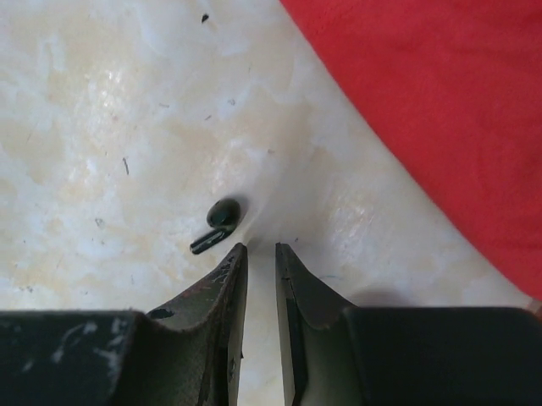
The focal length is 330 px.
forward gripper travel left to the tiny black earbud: 0.7 cm
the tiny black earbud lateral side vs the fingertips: Left
